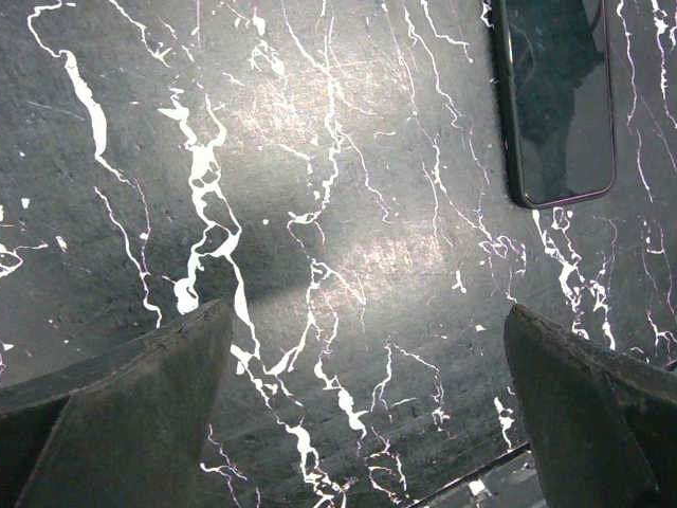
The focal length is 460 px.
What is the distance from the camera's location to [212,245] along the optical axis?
0.813ft

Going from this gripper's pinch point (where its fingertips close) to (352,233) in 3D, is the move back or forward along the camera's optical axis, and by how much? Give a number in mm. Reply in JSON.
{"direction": "forward", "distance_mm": 115}

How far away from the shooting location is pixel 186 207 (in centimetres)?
24.3

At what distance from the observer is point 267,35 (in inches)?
9.45

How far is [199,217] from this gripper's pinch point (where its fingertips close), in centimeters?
13.1

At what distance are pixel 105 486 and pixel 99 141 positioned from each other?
0.19 metres

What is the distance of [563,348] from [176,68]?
0.22 m

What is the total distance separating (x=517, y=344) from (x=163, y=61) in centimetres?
21.0

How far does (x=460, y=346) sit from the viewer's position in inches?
11.38

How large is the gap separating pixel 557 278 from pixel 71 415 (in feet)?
0.97

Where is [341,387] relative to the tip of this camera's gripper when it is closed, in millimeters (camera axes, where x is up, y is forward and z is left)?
(-61, 126, 7)

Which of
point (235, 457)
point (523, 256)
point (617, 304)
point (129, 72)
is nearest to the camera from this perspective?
point (129, 72)

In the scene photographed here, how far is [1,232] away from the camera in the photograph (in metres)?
0.23

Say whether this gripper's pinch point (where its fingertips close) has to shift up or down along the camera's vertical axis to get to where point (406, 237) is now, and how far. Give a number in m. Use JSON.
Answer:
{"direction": "up", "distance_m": 0.029}

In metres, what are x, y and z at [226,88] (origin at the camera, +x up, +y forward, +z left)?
(0.085, 0.239, 0.057)

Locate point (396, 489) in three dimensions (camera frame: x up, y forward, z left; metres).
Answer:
(-0.153, 0.293, -0.038)

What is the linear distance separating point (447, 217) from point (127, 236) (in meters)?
0.18

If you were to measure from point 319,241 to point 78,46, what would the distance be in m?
0.15

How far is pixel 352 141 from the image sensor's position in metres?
0.26

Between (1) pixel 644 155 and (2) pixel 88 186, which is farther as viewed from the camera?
(1) pixel 644 155

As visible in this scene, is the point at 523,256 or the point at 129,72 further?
the point at 523,256

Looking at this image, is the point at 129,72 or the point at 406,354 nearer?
the point at 129,72

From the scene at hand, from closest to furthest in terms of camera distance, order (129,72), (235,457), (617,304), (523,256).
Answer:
(129,72)
(235,457)
(523,256)
(617,304)

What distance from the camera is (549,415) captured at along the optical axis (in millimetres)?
107

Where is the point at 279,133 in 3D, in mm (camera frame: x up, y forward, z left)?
(64, 248, 31)

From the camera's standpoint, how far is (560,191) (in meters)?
0.28

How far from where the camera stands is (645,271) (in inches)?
12.42
